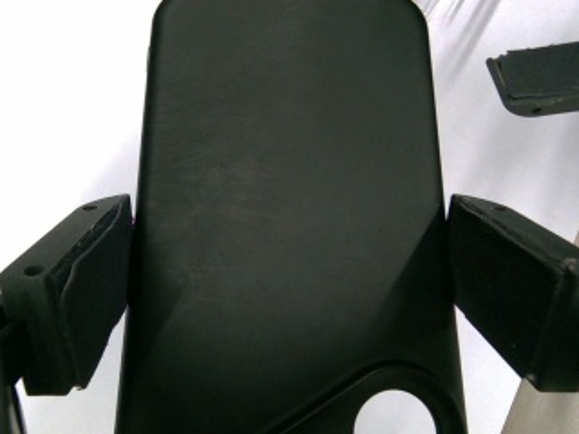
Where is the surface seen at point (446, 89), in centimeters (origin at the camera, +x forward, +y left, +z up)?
(26.2, -10.2, 8.3)

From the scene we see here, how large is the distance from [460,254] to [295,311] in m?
0.039

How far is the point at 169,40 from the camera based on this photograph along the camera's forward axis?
96mm

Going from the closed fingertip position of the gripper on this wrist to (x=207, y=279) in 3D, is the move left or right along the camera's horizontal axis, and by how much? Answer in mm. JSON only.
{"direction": "left", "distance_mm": 20}

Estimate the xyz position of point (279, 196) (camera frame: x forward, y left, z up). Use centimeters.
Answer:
(8.9, 0.2, 0.5)

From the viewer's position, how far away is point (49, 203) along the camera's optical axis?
0.196 metres

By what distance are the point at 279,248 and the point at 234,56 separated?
0.048 meters

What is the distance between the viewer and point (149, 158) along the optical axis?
88 millimetres

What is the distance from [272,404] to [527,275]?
55 millimetres

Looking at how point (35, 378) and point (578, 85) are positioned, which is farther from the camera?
point (578, 85)

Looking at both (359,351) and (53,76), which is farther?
(53,76)

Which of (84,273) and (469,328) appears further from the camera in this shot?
(469,328)

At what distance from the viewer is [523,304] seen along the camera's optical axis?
0.074m

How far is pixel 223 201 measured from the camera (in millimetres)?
87

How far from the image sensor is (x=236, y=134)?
9.1 centimetres

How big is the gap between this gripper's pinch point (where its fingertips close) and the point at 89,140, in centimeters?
15.5

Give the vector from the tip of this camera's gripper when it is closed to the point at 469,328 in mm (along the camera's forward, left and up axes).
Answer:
(109, -96, -59)

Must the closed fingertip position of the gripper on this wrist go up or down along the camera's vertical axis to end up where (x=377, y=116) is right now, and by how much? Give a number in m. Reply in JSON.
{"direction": "up", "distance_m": 0.026}

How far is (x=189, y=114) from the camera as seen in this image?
0.091 metres

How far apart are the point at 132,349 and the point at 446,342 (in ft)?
0.226

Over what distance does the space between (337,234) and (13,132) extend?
20.2cm

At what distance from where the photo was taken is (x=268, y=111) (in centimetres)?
9.3

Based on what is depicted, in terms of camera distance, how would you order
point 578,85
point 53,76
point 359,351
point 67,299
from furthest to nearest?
point 53,76 → point 578,85 → point 359,351 → point 67,299

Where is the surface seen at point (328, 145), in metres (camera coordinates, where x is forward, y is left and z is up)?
(0.092, -0.009, 0.017)

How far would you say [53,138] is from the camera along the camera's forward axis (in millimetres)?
205

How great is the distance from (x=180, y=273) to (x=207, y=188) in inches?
0.77

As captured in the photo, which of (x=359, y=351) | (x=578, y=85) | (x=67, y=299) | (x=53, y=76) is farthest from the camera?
(x=53, y=76)
